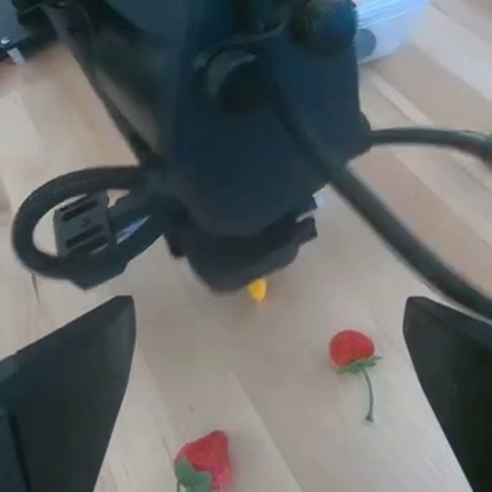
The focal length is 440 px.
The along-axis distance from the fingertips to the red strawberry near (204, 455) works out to 8.8 centimeters.
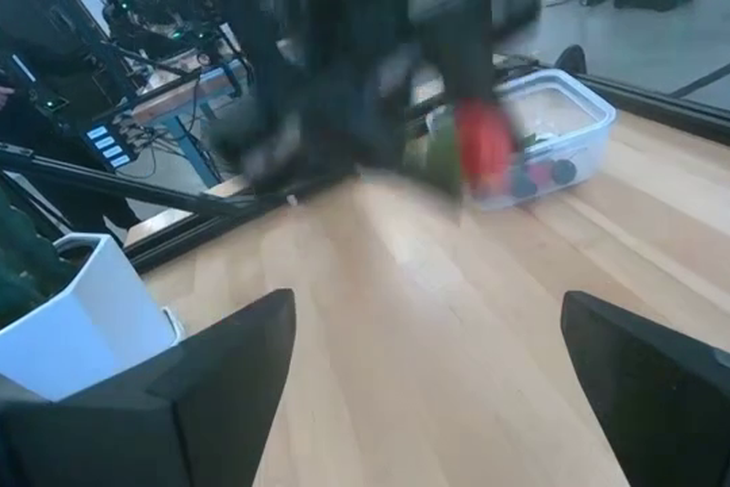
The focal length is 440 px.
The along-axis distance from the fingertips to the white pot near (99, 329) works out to 21.8 centimeters.
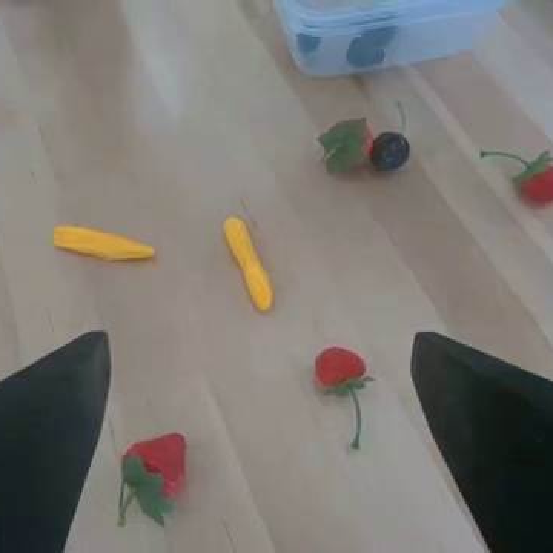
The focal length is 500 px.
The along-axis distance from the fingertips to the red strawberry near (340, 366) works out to 13.9 centimeters.
